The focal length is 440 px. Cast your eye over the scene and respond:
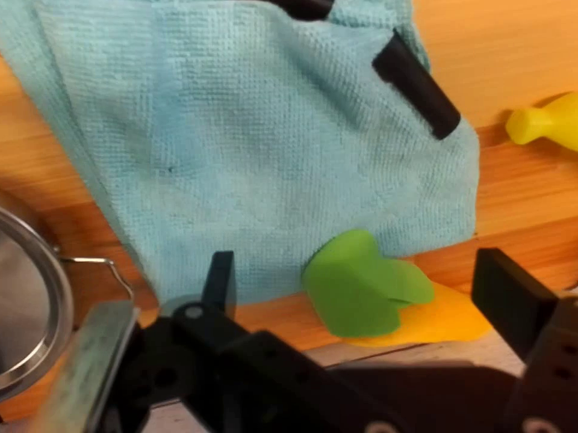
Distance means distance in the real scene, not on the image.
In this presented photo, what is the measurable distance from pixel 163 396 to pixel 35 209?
0.113 m

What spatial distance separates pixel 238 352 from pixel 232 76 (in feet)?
0.342

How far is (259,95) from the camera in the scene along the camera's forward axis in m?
0.163

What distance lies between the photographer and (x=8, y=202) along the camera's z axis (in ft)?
0.520

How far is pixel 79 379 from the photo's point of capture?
0.279 feet

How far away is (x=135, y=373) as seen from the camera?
0.096 meters

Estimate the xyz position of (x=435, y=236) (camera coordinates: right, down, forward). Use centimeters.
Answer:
(6.7, 0.9, 20.3)

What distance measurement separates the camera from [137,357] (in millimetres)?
101

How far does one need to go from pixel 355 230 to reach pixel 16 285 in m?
0.137

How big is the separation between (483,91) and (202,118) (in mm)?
115

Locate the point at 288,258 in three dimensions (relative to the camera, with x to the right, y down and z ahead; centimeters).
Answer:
(0.0, 1.9, 19.6)

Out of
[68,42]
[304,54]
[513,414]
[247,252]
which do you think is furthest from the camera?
[247,252]

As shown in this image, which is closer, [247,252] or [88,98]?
[88,98]

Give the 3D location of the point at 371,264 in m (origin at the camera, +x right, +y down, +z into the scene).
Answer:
(0.037, 0.022, 0.200)

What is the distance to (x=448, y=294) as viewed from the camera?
8.73 inches

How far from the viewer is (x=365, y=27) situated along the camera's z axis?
0.525 ft

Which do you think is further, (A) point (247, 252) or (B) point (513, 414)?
(A) point (247, 252)

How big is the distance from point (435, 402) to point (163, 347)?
0.063 meters

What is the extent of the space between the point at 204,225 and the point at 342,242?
61 millimetres

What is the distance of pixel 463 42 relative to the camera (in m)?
0.173

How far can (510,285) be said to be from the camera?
5.38 inches

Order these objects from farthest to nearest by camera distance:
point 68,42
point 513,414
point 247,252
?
point 247,252, point 68,42, point 513,414

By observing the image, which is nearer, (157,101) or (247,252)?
(157,101)
